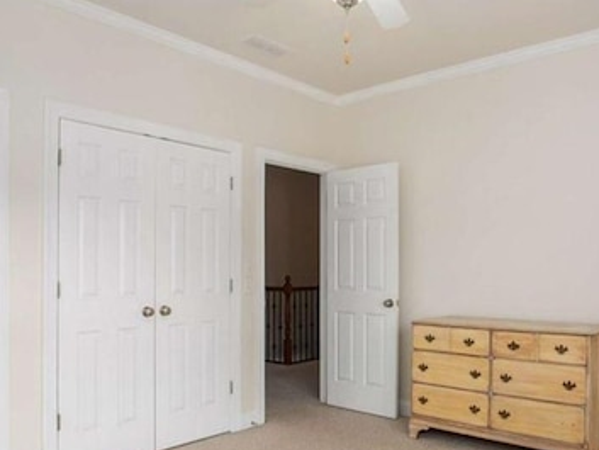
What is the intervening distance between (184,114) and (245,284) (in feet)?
4.27

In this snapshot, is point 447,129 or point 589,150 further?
point 447,129

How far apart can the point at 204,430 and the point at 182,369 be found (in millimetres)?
483

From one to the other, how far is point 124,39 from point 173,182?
926mm

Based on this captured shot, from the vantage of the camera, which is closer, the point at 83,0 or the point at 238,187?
the point at 83,0

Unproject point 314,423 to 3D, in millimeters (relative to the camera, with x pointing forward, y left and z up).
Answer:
(4390, -124, -1555)

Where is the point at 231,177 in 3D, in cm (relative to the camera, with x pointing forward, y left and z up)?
(438, 48, 34)

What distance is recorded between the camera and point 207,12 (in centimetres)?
370

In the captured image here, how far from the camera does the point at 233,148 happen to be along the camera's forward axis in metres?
4.41

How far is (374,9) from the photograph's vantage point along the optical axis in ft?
8.75

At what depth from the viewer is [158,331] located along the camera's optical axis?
392 centimetres

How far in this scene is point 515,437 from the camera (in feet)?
11.1

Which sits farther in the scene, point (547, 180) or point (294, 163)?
point (294, 163)

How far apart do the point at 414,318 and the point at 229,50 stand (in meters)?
2.49

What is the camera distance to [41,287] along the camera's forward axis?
340 cm

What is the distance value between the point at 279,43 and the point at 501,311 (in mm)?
2490

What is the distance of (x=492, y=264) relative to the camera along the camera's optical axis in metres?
4.13

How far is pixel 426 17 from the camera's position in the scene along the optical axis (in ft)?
11.8

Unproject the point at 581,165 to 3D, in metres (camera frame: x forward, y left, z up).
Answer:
(3.71, -1.92, 0.41)

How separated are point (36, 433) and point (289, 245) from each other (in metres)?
5.93

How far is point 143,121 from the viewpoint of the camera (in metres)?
3.91
